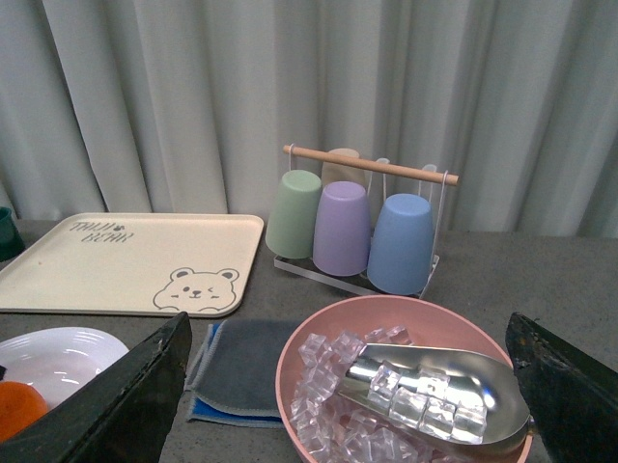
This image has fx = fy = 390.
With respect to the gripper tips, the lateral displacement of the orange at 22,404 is 10.6 inches to the left.
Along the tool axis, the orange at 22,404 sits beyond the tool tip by 5.8 inches.
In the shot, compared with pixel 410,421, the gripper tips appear higher.
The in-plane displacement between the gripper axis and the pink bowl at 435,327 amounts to 4.6 inches to the right and 7.9 inches down.
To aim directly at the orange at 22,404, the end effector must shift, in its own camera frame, down.
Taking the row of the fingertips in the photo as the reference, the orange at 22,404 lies below it.
